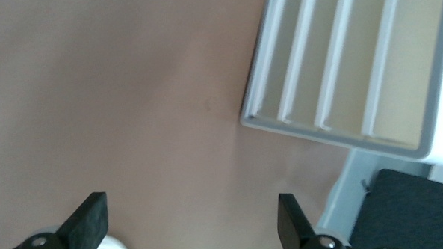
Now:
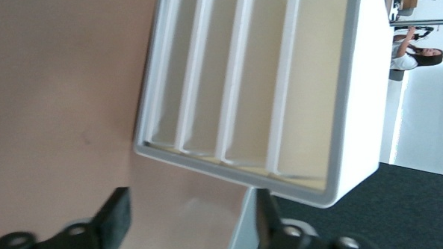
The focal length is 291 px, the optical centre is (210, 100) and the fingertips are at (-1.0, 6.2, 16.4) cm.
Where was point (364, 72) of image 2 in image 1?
out of view
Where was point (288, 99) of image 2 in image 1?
[385, 76]
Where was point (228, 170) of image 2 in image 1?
[326, 134]
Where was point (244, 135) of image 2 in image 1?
[341, 107]
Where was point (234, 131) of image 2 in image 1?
[333, 103]
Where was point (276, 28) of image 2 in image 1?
[375, 18]
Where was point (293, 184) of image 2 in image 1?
[387, 144]
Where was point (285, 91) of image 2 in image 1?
[382, 69]
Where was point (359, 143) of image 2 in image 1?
out of view
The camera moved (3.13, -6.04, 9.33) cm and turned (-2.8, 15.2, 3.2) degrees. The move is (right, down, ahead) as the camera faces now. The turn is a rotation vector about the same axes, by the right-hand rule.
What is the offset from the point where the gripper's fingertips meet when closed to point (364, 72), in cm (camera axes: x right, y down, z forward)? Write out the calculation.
Match in image 1: out of view, so can't triangulate
Estimated depth: about 32.5 cm
Right of the camera = (x - centre x) * depth / focal length = (364 - 210) * 32.5 / 291 = 17.2 cm
Down from the camera = (y - centre y) * depth / focal length = (72 - 100) * 32.5 / 291 = -3.1 cm
From the fingertips = (right, down, depth) - fingertips = (17.2, -3.1, 32.5) - (-1.0, 6.2, 16.4) = (18.2, -9.3, 16.1) cm
Between the fingers? no
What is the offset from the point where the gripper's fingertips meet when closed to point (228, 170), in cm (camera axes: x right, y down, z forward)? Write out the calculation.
Match in image 1: (326, 134)
Lens distortion: small
Corrected for the turn = (326, 134) rotated by (2.8, -15.2, -3.2) degrees = (244, 114)
Disparity in y = 114 - 170 = -56 px
Pixels from centre = 114 - 100 = 14 px
Depth = (focal length * move down - pixels from centre * move ahead) / disparity = (291 * (-6.04) - 14 * 9.33) / (-56) = (-1757.64 - 130.62) / (-56) = -1888.26 / (-56) = 33.7 cm
Right of the camera = (x - centre x) * depth / focal length = (228 - 210) * 33.7 / 291 = 2.1 cm
Down from the camera = (y - centre y) * depth / focal length = (170 - 100) * 33.7 / 291 = 8.1 cm
From the fingertips = (right, down, depth) - fingertips = (2.1, 8.1, 33.7) - (-1.0, 6.2, 16.4) = (3.1, 1.9, 17.3) cm
Between the fingers? no
